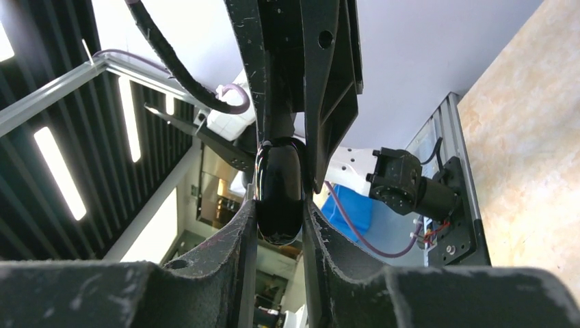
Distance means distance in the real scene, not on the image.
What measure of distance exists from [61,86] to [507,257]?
0.965 m

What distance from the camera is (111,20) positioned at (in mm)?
803

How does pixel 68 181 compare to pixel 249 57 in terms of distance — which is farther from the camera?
pixel 68 181

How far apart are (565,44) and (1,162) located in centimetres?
325.9

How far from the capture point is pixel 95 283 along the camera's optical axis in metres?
0.033

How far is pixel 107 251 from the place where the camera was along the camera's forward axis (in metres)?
3.917

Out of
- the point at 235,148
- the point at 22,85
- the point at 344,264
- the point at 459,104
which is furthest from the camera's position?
the point at 22,85

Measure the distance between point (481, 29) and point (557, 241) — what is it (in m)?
0.451

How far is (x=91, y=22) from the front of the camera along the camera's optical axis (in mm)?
2482

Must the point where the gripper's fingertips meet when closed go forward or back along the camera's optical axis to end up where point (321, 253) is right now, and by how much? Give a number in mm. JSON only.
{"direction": "back", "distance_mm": 66}

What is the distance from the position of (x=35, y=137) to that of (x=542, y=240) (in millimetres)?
3042

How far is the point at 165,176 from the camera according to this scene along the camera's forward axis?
448.8cm

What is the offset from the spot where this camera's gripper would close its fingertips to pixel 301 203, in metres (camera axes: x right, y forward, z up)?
(0.009, -0.010, 0.003)

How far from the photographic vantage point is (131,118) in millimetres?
3300

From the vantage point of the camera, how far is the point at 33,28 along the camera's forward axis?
2093 millimetres

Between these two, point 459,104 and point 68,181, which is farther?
point 68,181

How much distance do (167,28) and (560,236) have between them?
86.3 cm

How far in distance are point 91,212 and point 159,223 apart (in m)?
1.143

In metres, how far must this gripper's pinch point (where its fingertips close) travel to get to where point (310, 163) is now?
0.028

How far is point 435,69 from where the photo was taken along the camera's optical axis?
646 mm

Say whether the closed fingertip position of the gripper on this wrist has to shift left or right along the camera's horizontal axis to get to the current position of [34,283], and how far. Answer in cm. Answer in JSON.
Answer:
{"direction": "left", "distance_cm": 2.5}

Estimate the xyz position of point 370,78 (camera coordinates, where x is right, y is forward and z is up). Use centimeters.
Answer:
(19.0, 69.9, 20.8)

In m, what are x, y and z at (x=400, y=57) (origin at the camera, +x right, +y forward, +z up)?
(0.243, 0.649, 0.241)

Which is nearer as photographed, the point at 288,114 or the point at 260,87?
the point at 260,87

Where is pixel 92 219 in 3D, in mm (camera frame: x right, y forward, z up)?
(-2286, 3388, -614)

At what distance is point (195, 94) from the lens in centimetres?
19.1

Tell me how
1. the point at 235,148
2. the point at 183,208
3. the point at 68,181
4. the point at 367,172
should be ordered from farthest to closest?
the point at 183,208
the point at 68,181
the point at 235,148
the point at 367,172
